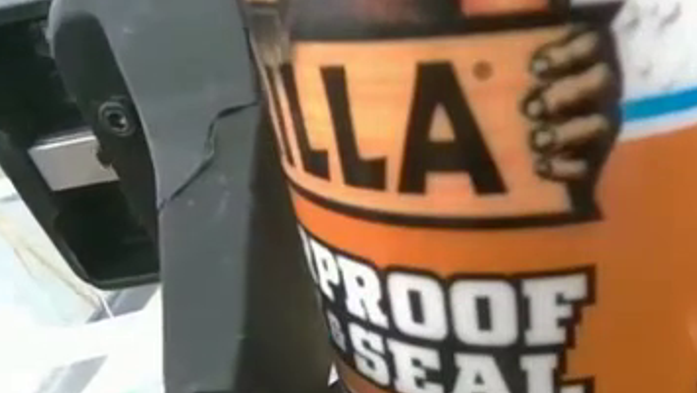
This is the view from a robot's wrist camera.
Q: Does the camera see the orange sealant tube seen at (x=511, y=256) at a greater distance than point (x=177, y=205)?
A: nope
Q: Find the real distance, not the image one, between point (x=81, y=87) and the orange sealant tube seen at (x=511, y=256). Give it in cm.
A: roughly 9.0 centimetres
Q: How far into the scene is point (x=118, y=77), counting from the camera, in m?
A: roughly 0.111 metres
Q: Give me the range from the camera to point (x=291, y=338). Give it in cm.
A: roughly 6.9 centimetres
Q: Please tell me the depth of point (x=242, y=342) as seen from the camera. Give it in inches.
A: roughly 2.3 inches
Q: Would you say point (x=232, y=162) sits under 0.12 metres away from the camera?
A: yep
